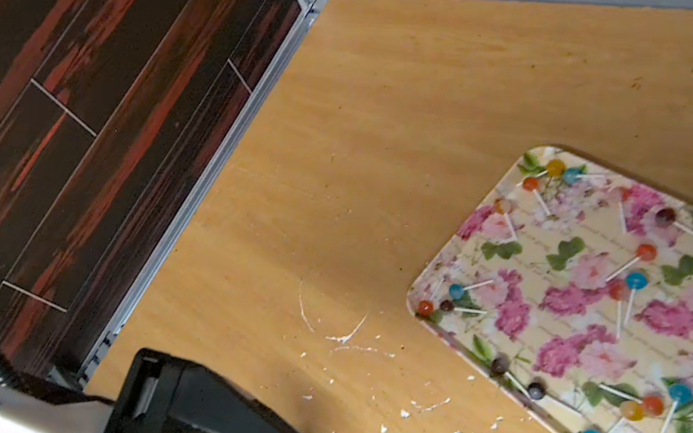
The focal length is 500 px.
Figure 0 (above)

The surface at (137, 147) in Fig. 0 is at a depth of 70.9 cm.
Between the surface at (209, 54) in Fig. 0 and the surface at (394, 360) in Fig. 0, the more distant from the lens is the surface at (209, 54) in Fig. 0.
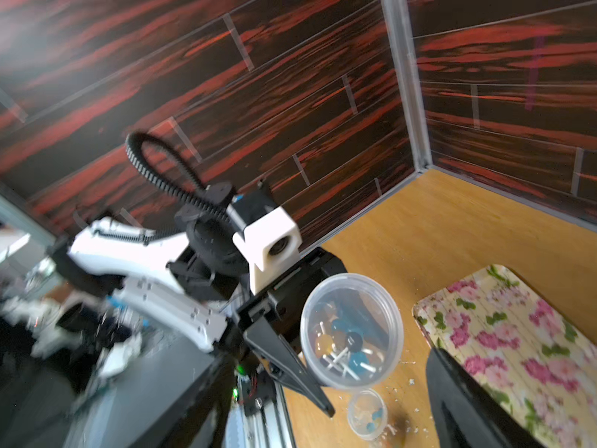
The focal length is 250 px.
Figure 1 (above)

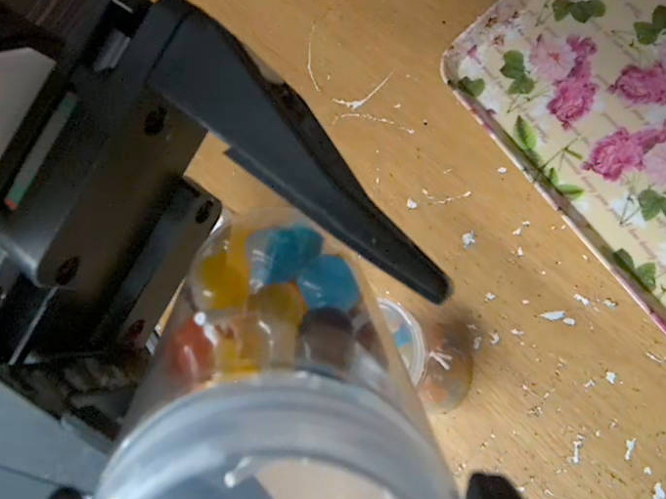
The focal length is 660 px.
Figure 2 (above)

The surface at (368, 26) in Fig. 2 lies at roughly 56.0 cm from the camera.
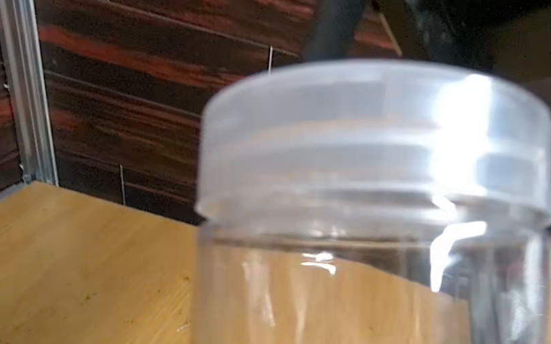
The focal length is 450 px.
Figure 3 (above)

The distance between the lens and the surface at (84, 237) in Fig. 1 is 40.9 cm.
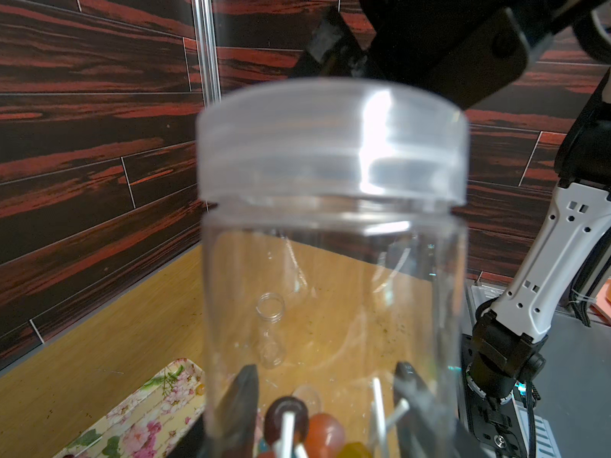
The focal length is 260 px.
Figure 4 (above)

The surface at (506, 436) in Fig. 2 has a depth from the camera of 45.4 cm.
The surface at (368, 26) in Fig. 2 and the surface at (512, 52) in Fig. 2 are 12.8 cm apart.
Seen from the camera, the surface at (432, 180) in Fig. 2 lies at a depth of 50.8 cm.
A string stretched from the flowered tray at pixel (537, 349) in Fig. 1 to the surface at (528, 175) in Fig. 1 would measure 38.1 cm.
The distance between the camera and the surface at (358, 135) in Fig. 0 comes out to 68.4 cm.
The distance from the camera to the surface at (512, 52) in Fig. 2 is 49.9 cm.
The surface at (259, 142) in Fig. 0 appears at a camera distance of 74.9 cm.
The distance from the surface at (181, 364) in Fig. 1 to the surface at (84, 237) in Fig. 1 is 47.8 cm.
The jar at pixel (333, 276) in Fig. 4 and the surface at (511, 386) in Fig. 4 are 49.1 cm apart.
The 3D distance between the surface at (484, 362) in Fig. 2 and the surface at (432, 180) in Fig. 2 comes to 12.8 cm.
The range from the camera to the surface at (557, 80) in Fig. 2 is 48.1 cm.
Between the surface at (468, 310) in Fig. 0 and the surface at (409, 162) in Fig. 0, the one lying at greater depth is the surface at (409, 162) in Fig. 0.
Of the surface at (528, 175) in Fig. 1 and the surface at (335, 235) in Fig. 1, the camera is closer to the surface at (528, 175) in Fig. 1.
